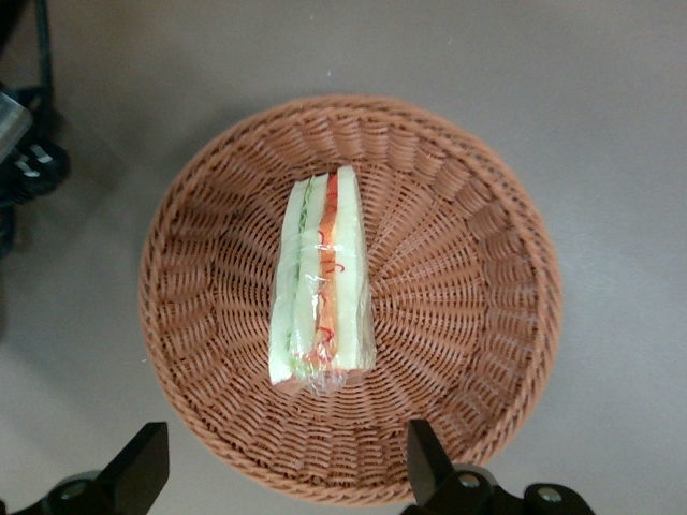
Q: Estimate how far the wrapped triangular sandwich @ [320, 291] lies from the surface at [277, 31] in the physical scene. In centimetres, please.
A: roughly 21.0cm
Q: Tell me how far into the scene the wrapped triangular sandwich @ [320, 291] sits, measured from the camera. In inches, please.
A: I'd say 9.3in.
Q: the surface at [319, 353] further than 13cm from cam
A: yes
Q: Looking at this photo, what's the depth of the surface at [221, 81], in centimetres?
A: 32.4cm from the camera.
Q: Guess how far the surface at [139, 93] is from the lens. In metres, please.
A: About 0.333m.
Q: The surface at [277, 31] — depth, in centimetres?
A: Its depth is about 31.4cm.
